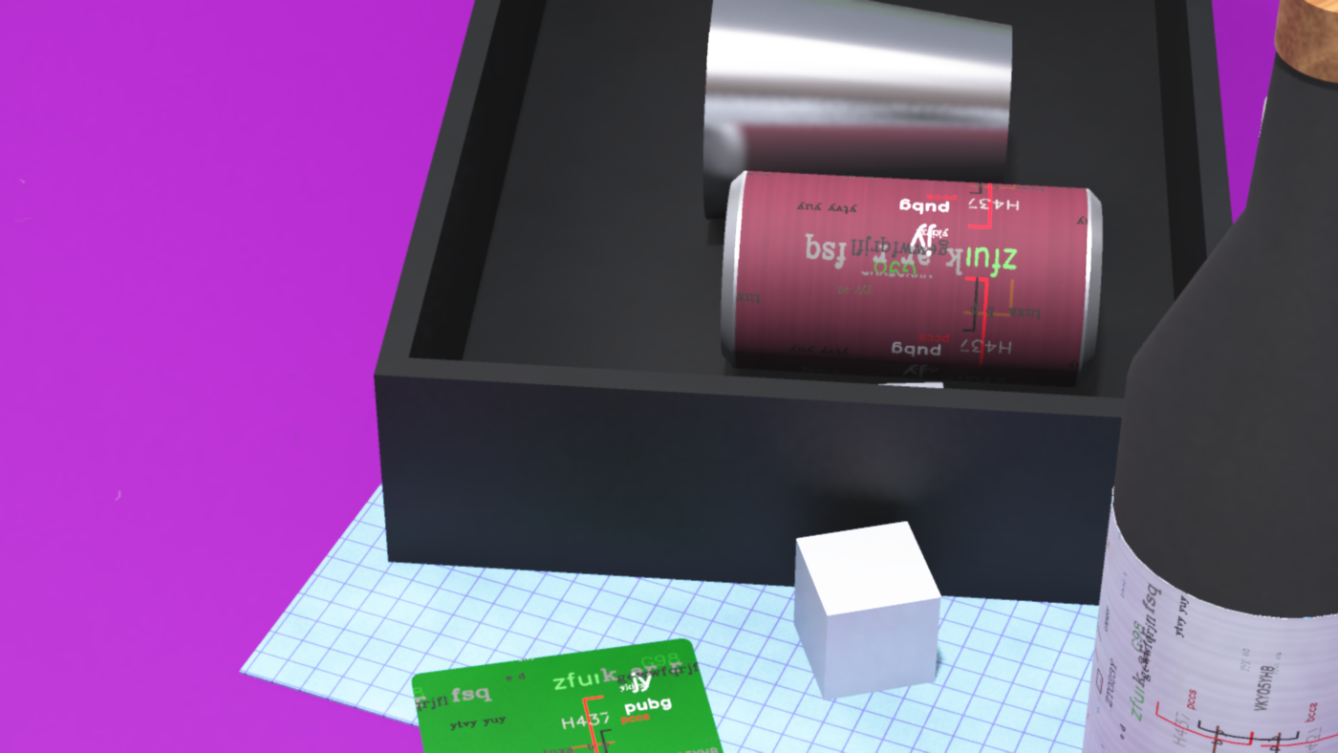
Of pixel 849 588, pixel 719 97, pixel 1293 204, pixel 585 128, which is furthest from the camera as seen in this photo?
pixel 585 128

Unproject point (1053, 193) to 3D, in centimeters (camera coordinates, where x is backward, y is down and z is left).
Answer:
(-99.5, -6.0, -12.6)

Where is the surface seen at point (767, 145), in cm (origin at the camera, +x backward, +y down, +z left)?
(-104.2, -7.9, -3.4)

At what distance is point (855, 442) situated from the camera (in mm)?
908

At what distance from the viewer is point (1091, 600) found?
0.94 metres

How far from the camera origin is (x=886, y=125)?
104.1 centimetres

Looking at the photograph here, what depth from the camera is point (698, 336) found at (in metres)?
1.04

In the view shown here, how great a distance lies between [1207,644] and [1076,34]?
50.9 centimetres

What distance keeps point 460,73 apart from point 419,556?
0.598 feet

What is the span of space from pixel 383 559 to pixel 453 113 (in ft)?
0.53

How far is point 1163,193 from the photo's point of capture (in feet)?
3.64

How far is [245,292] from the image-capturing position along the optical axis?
106.7cm

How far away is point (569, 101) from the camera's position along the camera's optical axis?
115.7cm

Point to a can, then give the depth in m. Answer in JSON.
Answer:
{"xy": [911, 278], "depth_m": 0.979}

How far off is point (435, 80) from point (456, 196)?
189mm

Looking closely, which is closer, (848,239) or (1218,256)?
(1218,256)

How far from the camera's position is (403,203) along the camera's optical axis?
43.72 inches

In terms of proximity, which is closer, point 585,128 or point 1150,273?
point 1150,273
